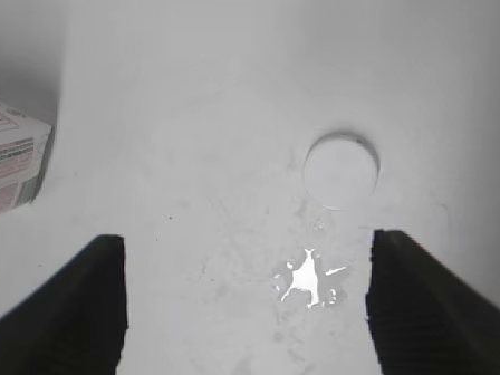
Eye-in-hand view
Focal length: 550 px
Test item: indicate whether the cap @ <342, 173> is located left or right of the gripper.
The answer is right.
How far should I advance the hand so its fingertips are level with the cap @ <342, 173> in cm?
About 16.2 cm.
